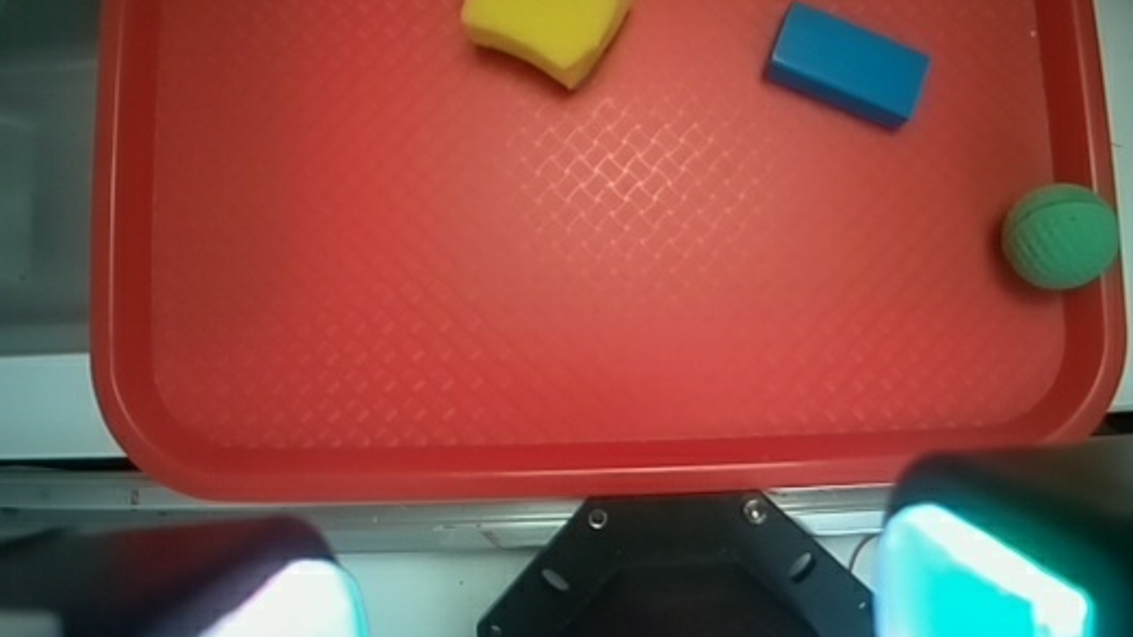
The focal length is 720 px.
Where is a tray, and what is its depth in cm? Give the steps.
Location: (622, 451)
Edge pixels: (96, 139), (1110, 139)
Span in pixels = 1110 - 96 = 1014 px
Actual span ≈ 41.4 cm
Distance from the camera = focal length · actual span / span in pixels = 720 · 41.4 / 1014 = 29.4 cm
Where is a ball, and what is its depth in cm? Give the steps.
Location: (1058, 237)
Edge pixels: (1001, 238), (1118, 238)
Span in pixels = 1118 - 1001 = 117 px
Actual span ≈ 4.1 cm
Distance from the camera = focal length · actual span / span in pixels = 720 · 4.1 / 117 = 25.2 cm
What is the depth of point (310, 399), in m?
0.283
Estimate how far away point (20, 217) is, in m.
0.287
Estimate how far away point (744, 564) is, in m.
0.256
